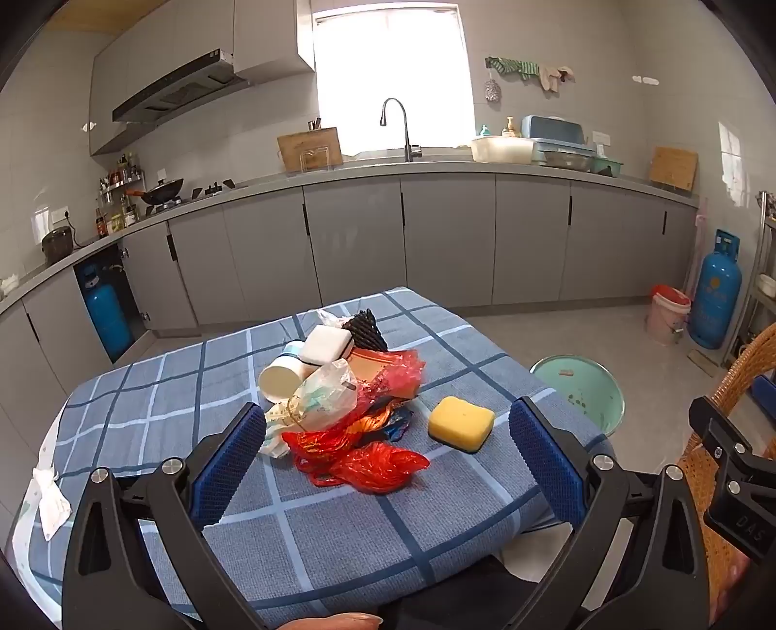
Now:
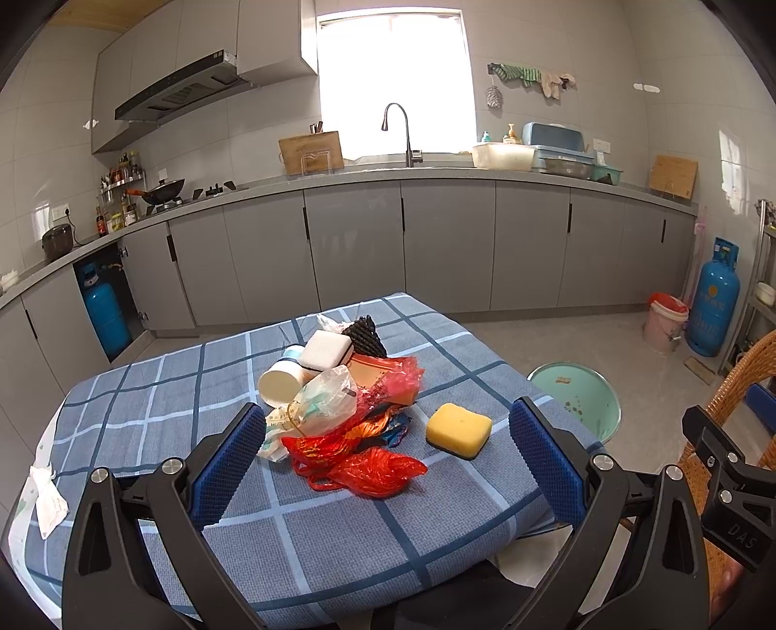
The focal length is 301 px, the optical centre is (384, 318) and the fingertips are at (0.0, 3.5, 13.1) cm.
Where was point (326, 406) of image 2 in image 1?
[327, 400]
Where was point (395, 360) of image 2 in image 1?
[396, 354]
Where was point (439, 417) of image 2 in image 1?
[441, 410]
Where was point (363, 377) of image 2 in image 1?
[363, 371]
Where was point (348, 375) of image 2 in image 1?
[348, 369]
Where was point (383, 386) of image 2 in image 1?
[384, 380]
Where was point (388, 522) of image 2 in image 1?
[390, 518]
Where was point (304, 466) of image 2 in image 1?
[305, 462]
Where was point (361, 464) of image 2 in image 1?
[363, 459]
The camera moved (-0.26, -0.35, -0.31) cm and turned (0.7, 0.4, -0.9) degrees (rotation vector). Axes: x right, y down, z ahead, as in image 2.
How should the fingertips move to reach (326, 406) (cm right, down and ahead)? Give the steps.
Match in image 1: (327, 400)
Lens distortion: small
Corrected for the turn = (327, 400) rotated by (-0.7, -0.4, 0.9) degrees = (323, 403)
Parallax in x = 323 - 326 = -3 px, too small to triangulate
Depth ≈ 26.4 cm
Right of the camera ≈ -5.3 cm
Down from the camera ≈ 8.1 cm
From the fingertips = (right, down, depth) - fingertips = (-5.3, 8.1, 26.4) - (0.0, 3.5, 13.1) = (-5.3, 4.6, 13.3) cm
Would closing now pinch that exact spot? no
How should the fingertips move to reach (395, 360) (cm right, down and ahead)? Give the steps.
Match in image 1: (396, 354)
Lens distortion: small
Corrected for the turn = (396, 354) rotated by (-0.7, -0.4, 0.9) degrees = (393, 358)
Parallax in x = 393 - 395 = -2 px, too small to triangulate
Depth ≈ 36.9 cm
Right of the camera ≈ 1.4 cm
Down from the camera ≈ 5.3 cm
From the fingertips = (right, down, depth) - fingertips = (1.4, 5.3, 36.9) - (0.0, 3.5, 13.1) = (1.4, 1.8, 23.8) cm
Would closing now pinch that exact spot? no
